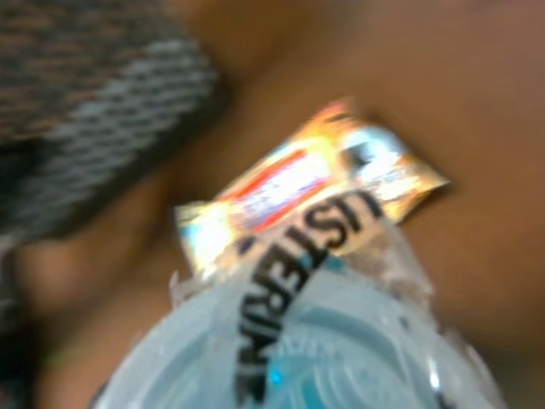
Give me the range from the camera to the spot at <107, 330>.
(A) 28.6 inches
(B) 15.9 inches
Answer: B
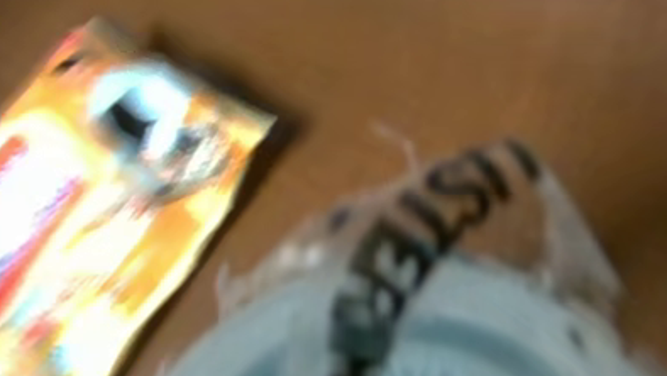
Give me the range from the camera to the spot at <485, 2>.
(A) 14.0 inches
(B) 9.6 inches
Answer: B
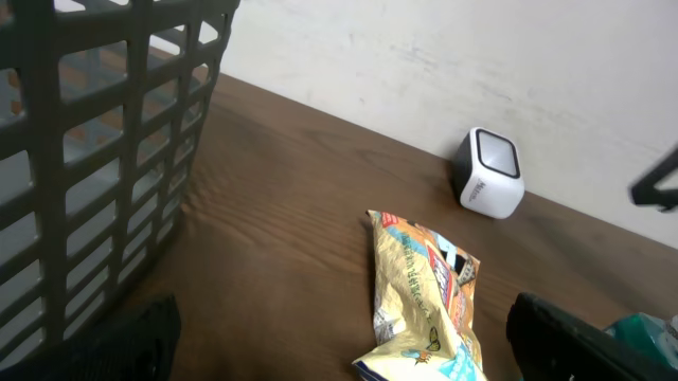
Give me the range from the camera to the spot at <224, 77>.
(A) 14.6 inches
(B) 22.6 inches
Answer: B
